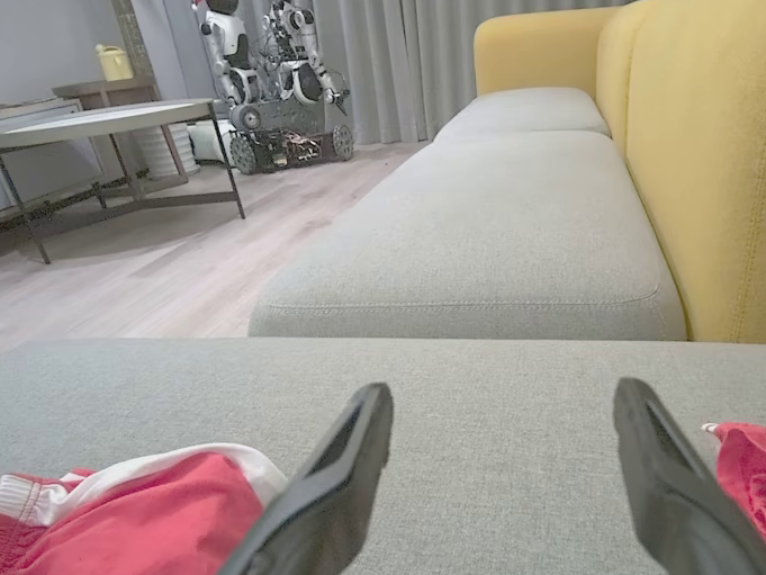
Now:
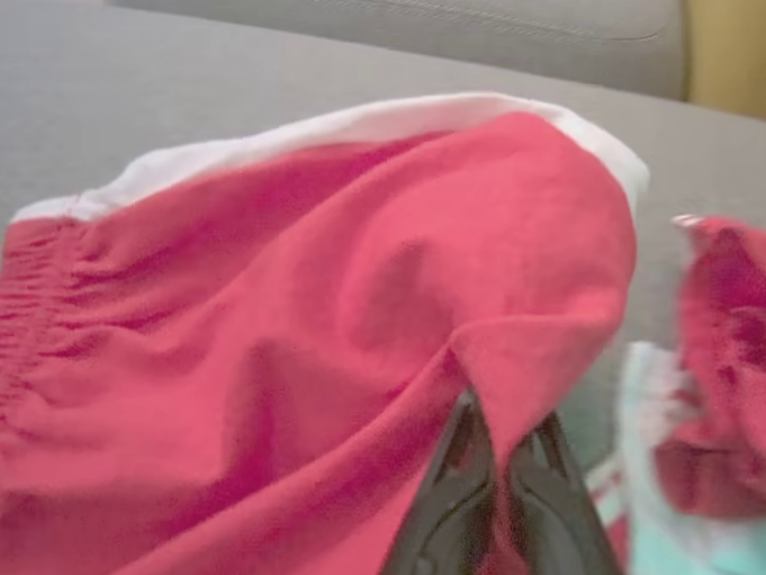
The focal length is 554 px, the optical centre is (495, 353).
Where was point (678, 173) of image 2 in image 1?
[696, 394]
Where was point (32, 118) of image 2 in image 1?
[259, 421]
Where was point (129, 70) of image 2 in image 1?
[312, 381]
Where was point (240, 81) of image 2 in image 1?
[386, 378]
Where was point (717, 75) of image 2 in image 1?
[707, 313]
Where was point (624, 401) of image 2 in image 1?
hidden
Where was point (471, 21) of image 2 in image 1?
[520, 308]
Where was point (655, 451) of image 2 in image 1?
hidden
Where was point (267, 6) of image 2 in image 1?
[372, 319]
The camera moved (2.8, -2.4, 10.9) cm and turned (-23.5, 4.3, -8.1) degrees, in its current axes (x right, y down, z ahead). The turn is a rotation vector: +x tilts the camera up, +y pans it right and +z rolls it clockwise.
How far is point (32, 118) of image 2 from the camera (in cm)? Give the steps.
Match in image 1: (259, 421)
Lens distortion: too large to triangulate
Depth: about 25.3 cm
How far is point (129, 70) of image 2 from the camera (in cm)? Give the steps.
Match in image 1: (312, 381)
Lens distortion: too large to triangulate
Depth: about 28.9 cm
